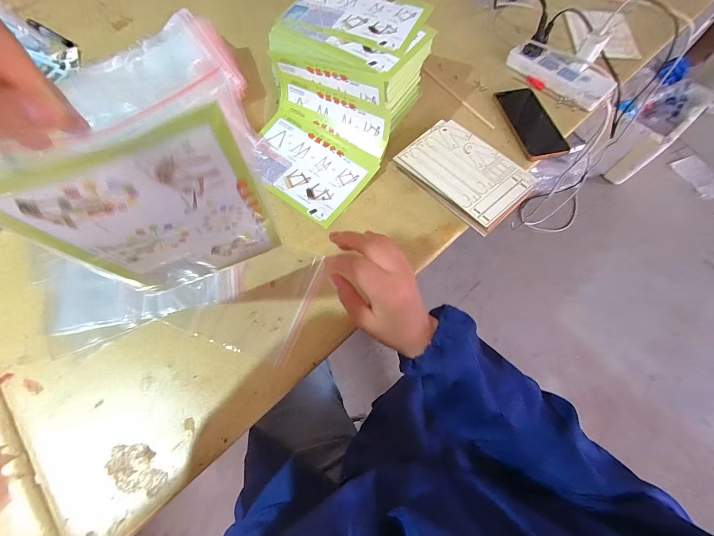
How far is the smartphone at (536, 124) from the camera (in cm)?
54.2
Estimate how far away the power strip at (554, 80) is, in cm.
58.5
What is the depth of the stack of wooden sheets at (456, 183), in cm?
49.1
